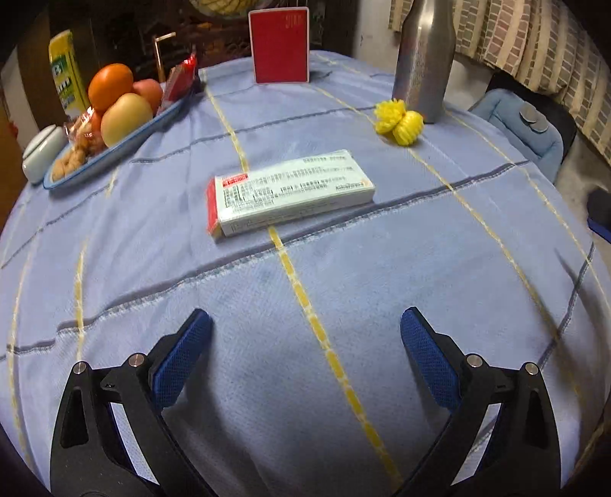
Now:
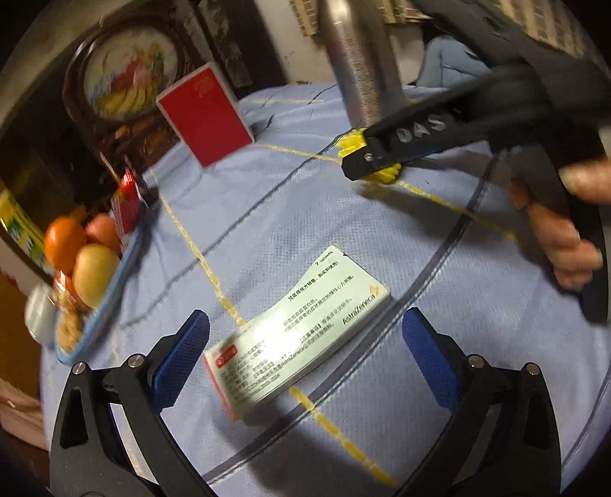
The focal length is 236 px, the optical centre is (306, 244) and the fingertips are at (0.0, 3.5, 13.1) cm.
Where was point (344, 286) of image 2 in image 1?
[344, 170]
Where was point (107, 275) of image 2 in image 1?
[138, 122]
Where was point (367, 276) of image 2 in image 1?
[363, 173]
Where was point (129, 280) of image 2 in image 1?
[153, 135]
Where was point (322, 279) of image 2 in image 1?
[331, 160]
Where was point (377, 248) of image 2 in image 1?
[373, 172]
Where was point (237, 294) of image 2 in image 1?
[256, 158]
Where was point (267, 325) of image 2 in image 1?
[279, 169]
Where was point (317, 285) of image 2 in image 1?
[325, 162]
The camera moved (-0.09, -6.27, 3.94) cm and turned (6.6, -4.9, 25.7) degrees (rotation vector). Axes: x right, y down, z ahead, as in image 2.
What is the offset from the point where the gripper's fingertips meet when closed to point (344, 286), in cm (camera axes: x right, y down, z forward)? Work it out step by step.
In image 1: (344, 170)
Lens distortion: small
With the camera's turn undone = (344, 170) rotated by (-6.6, 4.9, -25.7) degrees = (333, 184)
Parallax in y = 184 − 286 = -102 px
Pixels from centre = 184 − 244 = -60 px
Depth = (focal length × move down − pixels from centre × move ahead) / parallax = (236 × (-6.27) − (-60) × 3.94) / (-102) = (-1479.72 − (-236.4)) / (-102) = -1243.32 / (-102) = 12.2 cm
Right of the camera = (x − centre x) × depth / focal length = (344 − 306) × 12.2 / 236 = 2.0 cm
Down from the camera = (y − centre y) × depth / focal length = (286 − 244) × 12.2 / 236 = 2.2 cm
From the fingertips = (right, down, depth) − fingertips = (2.0, 2.2, 12.2) − (0.0, 3.5, 13.1) = (2.0, -1.3, -0.9) cm
Between the fingers? maybe
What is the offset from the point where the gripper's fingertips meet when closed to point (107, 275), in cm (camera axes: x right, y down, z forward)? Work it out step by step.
In image 1: (138, 122)
Lens distortion: too large to triangulate
Depth by eye ≈ 20.3 cm
Right of the camera ≈ -23.5 cm
Down from the camera ≈ 3.6 cm
From the fingertips = (right, down, depth) − fingertips = (-23.5, 3.6, 20.3) − (0.0, 3.5, 13.1) = (-23.5, 0.1, 7.2) cm
Between the fingers? no
